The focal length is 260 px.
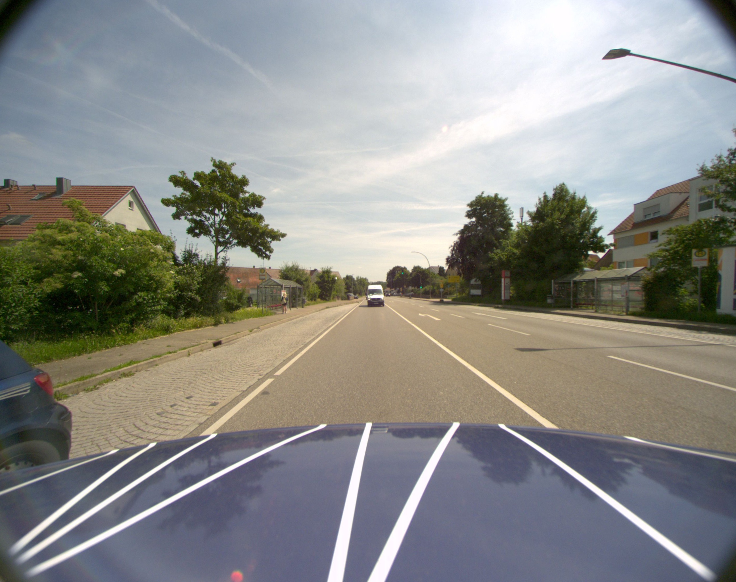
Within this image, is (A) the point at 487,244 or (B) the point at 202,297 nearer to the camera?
(B) the point at 202,297

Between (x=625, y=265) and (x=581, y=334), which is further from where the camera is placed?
(x=625, y=265)

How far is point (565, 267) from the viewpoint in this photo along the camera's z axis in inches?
822

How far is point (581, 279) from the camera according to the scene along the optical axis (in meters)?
18.3

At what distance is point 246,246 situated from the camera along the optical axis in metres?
13.9

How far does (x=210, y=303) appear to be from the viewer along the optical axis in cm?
1229

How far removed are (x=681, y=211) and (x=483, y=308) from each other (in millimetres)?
21734

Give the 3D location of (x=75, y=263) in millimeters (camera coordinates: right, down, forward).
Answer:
(-7548, -789, 6649)

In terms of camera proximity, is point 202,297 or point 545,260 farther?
point 545,260

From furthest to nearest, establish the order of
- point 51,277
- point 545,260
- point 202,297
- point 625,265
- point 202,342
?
point 625,265
point 545,260
point 202,297
point 202,342
point 51,277

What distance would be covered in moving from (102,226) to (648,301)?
24627 mm

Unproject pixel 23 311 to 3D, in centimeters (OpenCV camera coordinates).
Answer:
(-730, 37, 546)

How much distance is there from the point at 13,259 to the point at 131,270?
1.97 metres

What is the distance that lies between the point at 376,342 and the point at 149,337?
737 centimetres

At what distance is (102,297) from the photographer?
706 centimetres

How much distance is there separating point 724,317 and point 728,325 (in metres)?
0.54

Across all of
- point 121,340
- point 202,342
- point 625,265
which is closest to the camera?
point 121,340

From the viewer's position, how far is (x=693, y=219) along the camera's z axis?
23528 millimetres

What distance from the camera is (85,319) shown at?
24.0 feet

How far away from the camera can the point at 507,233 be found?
33.6m

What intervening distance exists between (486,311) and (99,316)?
21.4 meters

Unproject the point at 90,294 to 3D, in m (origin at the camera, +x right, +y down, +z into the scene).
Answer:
(-7.20, 0.02, 6.67)

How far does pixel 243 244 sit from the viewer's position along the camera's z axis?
1356cm
